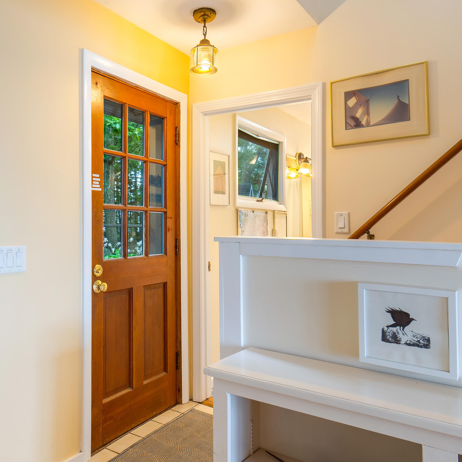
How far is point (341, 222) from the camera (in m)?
2.649
